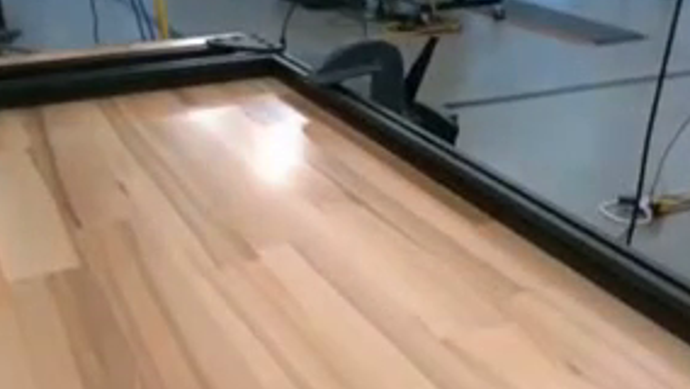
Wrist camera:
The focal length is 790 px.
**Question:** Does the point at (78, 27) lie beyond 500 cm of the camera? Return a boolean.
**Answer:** False

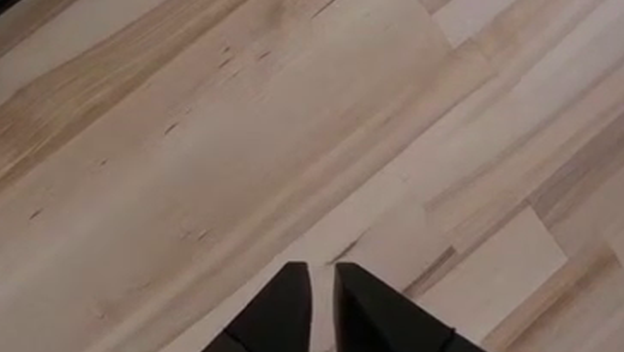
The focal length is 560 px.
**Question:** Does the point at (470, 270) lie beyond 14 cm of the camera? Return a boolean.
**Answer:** True

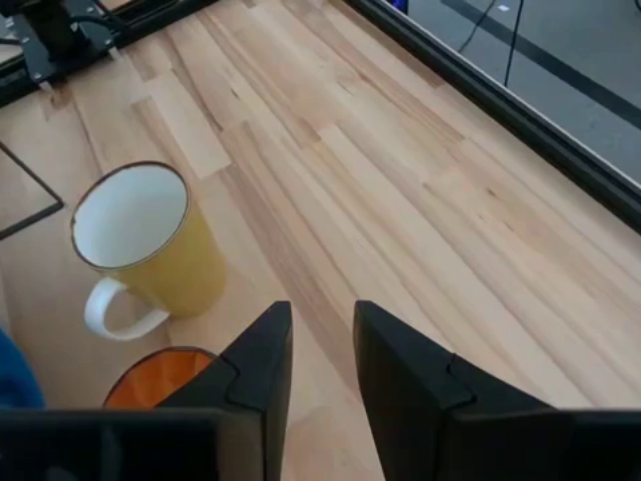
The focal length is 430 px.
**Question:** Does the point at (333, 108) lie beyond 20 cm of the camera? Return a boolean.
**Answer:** True

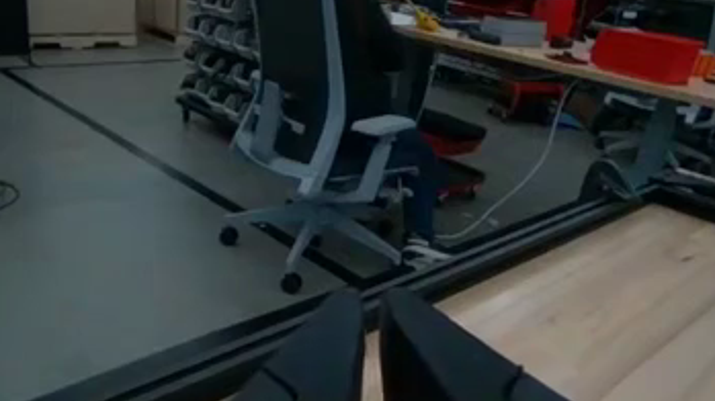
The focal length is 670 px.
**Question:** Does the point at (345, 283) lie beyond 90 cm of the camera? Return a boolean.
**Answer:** True

